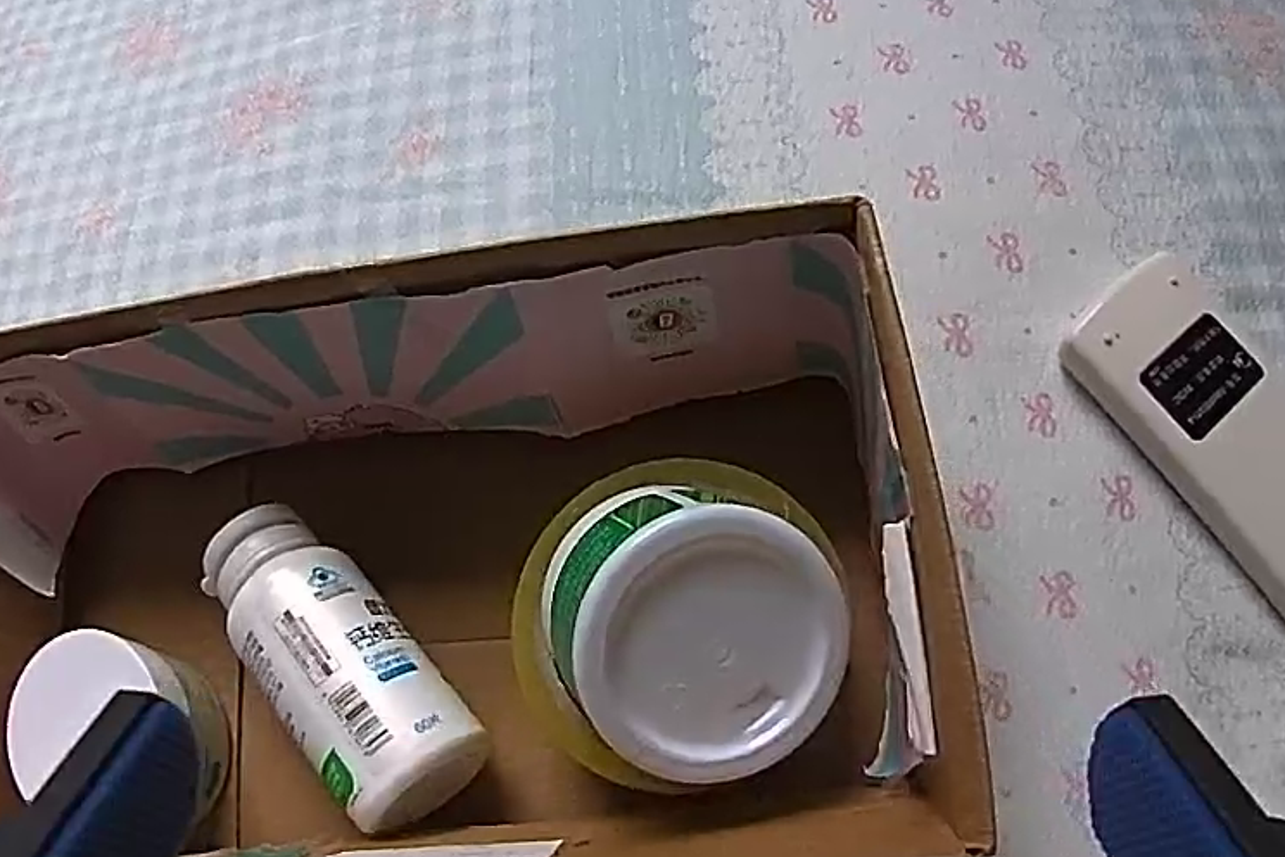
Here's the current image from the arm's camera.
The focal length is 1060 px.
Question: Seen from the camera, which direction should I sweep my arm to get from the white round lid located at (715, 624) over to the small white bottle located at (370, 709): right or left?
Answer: left

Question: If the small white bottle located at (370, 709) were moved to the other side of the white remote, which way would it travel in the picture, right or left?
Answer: right

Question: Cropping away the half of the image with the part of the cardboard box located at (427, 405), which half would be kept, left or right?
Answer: right

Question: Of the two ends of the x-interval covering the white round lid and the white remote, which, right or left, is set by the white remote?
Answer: right

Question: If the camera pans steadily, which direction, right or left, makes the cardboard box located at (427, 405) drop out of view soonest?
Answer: right

